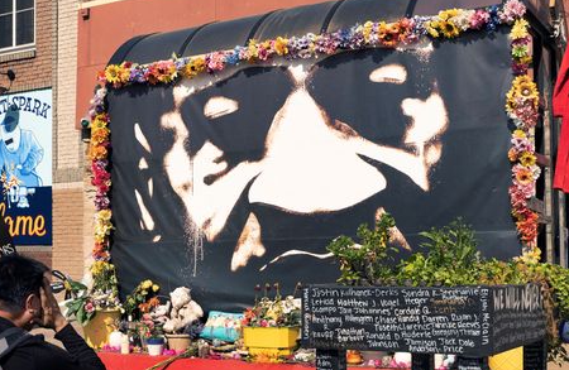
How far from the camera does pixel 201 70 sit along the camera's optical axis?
11.9 meters

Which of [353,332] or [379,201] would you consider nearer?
[353,332]

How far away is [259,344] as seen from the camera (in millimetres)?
10075

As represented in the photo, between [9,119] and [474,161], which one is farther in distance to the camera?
[9,119]

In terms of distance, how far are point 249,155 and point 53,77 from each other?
9145mm

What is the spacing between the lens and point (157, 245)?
12.2 meters

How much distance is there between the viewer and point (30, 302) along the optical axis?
4768 mm

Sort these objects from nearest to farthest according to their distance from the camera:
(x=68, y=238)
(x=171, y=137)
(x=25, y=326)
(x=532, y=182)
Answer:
(x=25, y=326) < (x=532, y=182) < (x=171, y=137) < (x=68, y=238)

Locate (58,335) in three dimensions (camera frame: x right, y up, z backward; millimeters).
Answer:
(-1299, -865, -5001)

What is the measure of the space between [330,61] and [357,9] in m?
0.74

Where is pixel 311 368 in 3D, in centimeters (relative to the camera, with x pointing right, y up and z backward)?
(29, -196, -942)

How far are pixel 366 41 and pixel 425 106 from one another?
43.1 inches

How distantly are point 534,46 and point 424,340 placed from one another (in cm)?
665

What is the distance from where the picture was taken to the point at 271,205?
37.1 feet

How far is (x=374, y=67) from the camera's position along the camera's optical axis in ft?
35.4

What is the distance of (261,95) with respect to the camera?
11523mm

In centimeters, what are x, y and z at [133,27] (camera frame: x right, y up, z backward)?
(-309, 322, -1811)

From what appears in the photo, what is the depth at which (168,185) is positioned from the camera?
12.2m

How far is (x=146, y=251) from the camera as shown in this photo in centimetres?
1224

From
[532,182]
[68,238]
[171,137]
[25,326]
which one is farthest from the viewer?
[68,238]

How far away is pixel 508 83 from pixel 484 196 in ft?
4.10

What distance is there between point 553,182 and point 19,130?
12.7 metres

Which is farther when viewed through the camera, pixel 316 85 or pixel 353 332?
pixel 316 85
